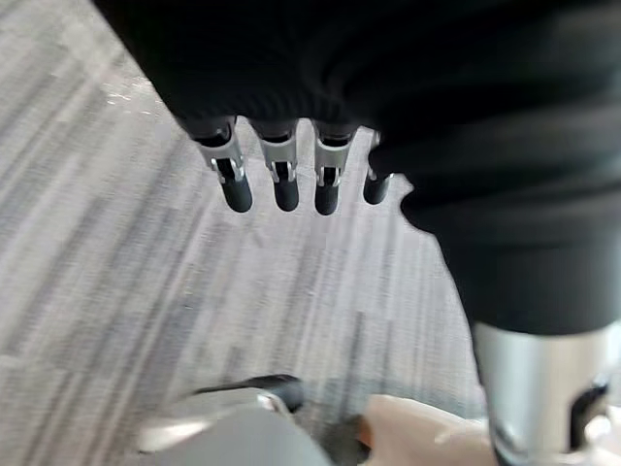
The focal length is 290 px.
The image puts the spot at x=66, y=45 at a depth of 67 cm.
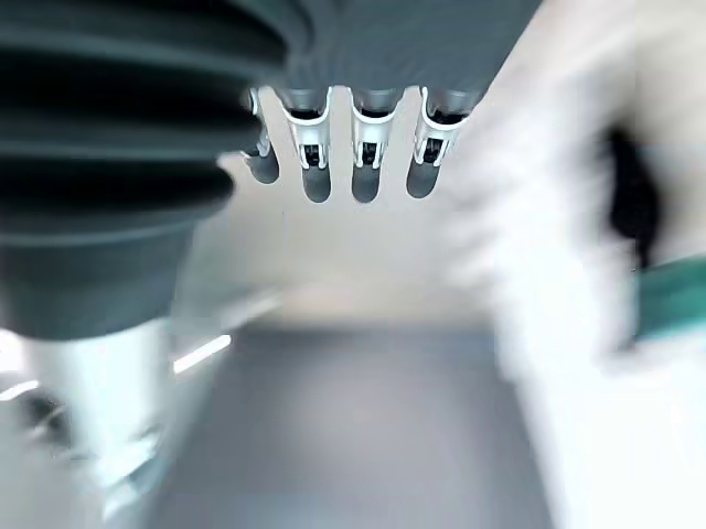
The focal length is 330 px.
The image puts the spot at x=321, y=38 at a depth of 6 cm.
